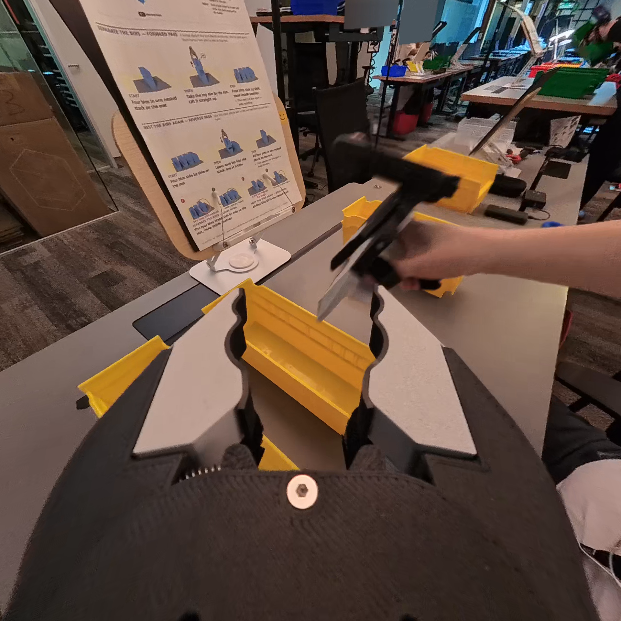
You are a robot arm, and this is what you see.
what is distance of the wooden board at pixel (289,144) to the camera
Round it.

0.57 meters

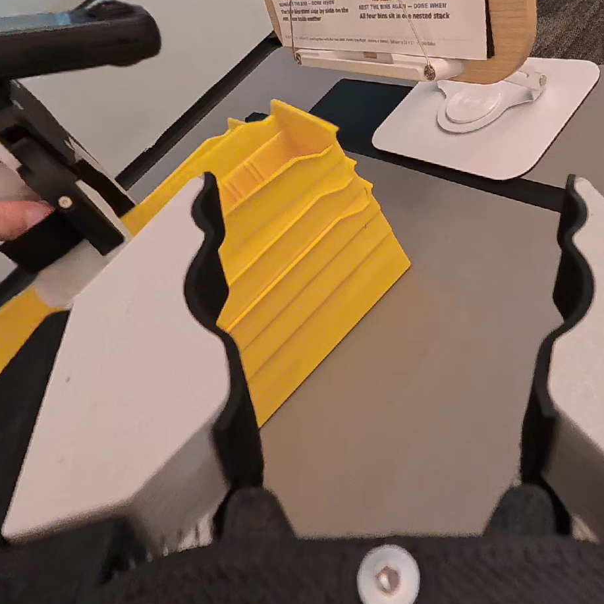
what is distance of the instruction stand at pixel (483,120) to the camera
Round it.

0.50 meters

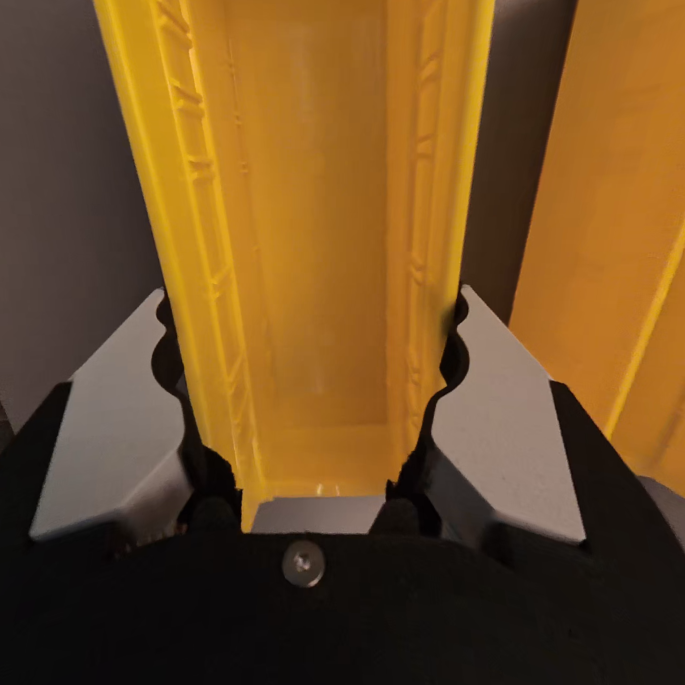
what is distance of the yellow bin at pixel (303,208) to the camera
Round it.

0.19 meters

